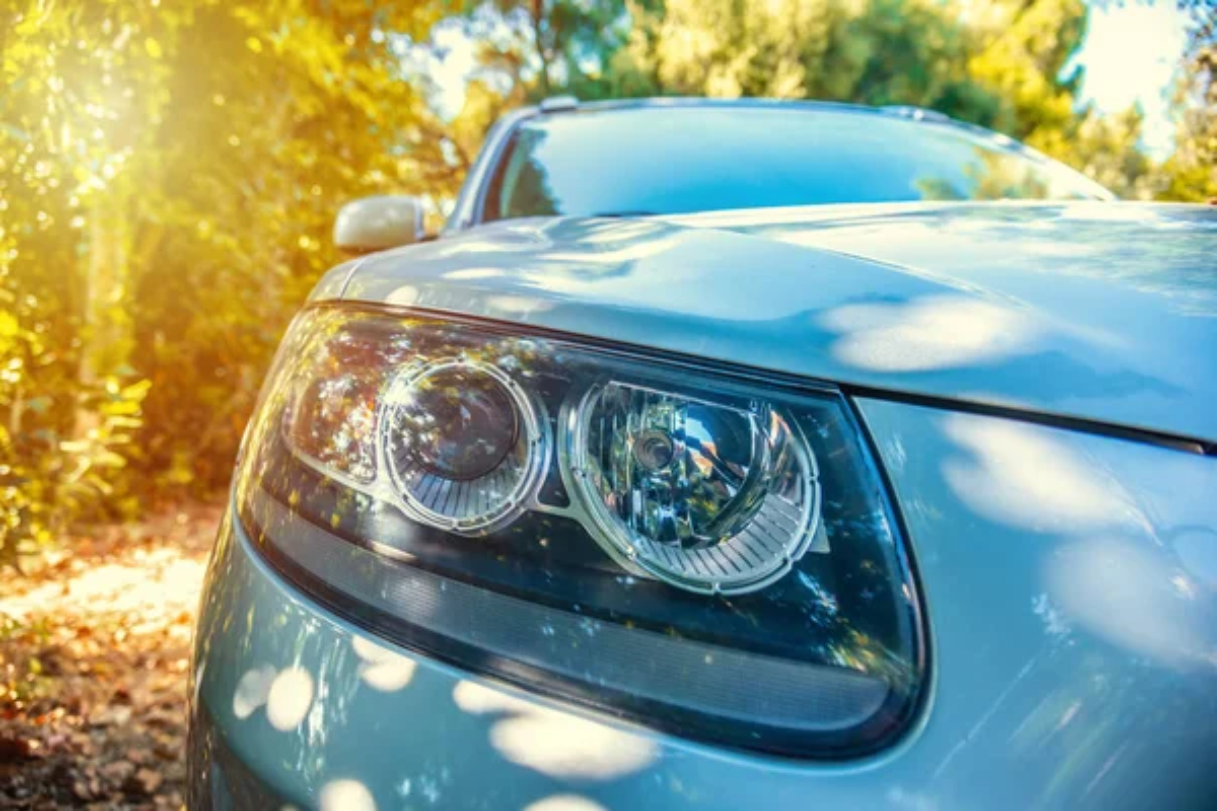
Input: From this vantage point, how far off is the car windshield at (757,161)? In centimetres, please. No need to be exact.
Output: approx. 286 cm
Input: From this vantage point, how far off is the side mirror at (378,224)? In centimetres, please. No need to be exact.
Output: approx. 292 cm
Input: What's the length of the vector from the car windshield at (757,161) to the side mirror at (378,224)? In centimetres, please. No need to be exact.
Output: approx. 84 cm
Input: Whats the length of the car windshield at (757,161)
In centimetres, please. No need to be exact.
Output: approx. 136 cm
